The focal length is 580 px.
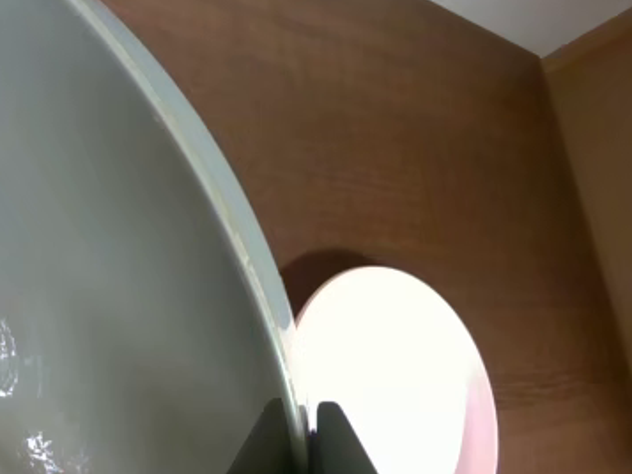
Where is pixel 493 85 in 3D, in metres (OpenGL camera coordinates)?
(0.199, 0.170, -0.645)

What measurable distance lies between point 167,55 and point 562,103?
53.2 cm

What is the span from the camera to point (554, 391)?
0.527 metres

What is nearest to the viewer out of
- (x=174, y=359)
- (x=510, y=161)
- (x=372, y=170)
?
(x=174, y=359)

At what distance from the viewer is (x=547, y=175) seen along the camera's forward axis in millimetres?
655

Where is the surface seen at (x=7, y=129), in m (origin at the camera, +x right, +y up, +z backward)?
(-0.060, 0.021, -0.109)

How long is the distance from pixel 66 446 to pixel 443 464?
1.102 ft

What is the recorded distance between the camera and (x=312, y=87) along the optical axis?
454mm

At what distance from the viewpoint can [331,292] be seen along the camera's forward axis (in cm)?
37.2

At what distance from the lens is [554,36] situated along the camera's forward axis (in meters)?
0.706

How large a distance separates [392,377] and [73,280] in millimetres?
316

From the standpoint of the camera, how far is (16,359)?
12.4 centimetres

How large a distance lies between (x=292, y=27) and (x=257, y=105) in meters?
0.097

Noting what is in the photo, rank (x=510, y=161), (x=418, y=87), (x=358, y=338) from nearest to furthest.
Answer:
1. (x=358, y=338)
2. (x=418, y=87)
3. (x=510, y=161)

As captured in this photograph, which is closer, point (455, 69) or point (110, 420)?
point (110, 420)

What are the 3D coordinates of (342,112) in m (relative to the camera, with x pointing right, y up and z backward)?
(0.021, 0.102, -0.468)

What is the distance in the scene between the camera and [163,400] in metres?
0.115

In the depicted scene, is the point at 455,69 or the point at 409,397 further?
the point at 455,69

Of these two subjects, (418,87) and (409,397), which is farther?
(418,87)

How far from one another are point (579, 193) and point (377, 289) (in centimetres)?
39.9

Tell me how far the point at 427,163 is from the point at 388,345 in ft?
0.608

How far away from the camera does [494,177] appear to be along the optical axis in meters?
0.583

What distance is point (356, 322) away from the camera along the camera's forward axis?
397 millimetres
